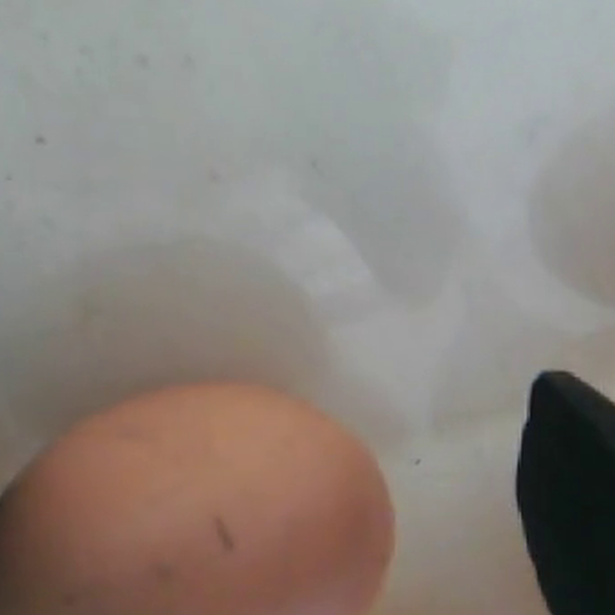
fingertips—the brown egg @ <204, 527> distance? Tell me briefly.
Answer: roughly 2.4 centimeters
